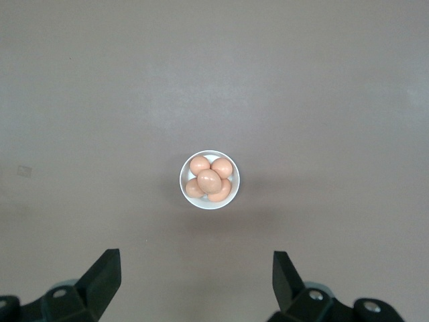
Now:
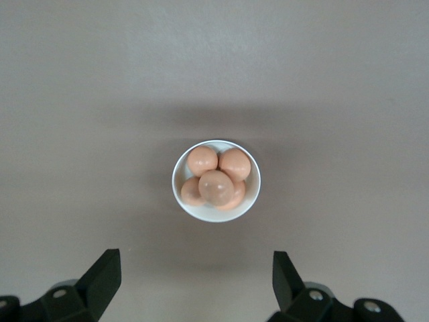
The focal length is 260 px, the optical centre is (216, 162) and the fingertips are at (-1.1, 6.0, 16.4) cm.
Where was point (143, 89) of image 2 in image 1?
[160, 121]
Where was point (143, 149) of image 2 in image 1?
[159, 161]
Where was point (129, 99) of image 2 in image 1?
[151, 128]
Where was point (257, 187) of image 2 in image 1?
[237, 183]
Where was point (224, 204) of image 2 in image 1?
[215, 193]
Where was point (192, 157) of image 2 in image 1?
[193, 162]
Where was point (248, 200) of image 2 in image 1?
[232, 193]
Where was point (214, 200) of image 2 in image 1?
[208, 189]
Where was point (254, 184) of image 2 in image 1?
[235, 180]
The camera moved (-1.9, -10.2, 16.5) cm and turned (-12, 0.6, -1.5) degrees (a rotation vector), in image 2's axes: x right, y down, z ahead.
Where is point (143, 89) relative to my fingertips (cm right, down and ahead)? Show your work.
Same point in image 1: (160, 121)
Lens distortion: small
Without the rotation = (160, 121) rotated by (12, -0.6, 1.5) degrees = (156, 61)
Shift in y = 61 - 89 = -28 px
Pixels from centre = 61 - 162 = -101 px
Depth = (focal length · move down - pixels from centre · move ahead) / shift = (260 · (-10.2) - (-101) · 16.5) / (-28) = (-2652 - (-1666.5)) / (-28) = -985.5 / (-28) = 35.2 cm
Right of the camera = (x - centre x) · depth / focal length = (143 - 216) · 35.2 / 260 = -9.9 cm
Down from the camera = (y - centre y) · depth / focal length = (89 - 162) · 35.2 / 260 = -9.9 cm
Offset = (right, down, depth) - fingertips = (-9.9, -9.9, 35.2) - (-1.1, 6.0, 16.4) = (-8.8, -15.9, 18.8) cm
Between the fingers? no
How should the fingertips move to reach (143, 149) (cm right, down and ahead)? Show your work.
Same point in image 1: (159, 161)
Lens distortion: small
Without the rotation = (159, 161) rotated by (12, -0.6, 1.5) degrees = (156, 104)
Shift in y = 104 - 149 = -45 px
Pixels from centre = 104 - 162 = -58 px
Depth = (focal length · move down - pixels from centre · move ahead) / shift = (260 · (-10.2) - (-58) · 16.5) / (-45) = (-2652 - (-957)) / (-45) = -1695 / (-45) = 37.7 cm
Right of the camera = (x - centre x) · depth / focal length = (143 - 216) · 37.7 / 260 = -10.6 cm
Down from the camera = (y - centre y) · depth / focal length = (149 - 162) · 37.7 / 260 = -1.9 cm
Offset = (right, down, depth) - fingertips = (-10.6, -1.9, 37.7) - (-1.1, 6.0, 16.4) = (-9.5, -7.9, 21.3) cm
Between the fingers? no
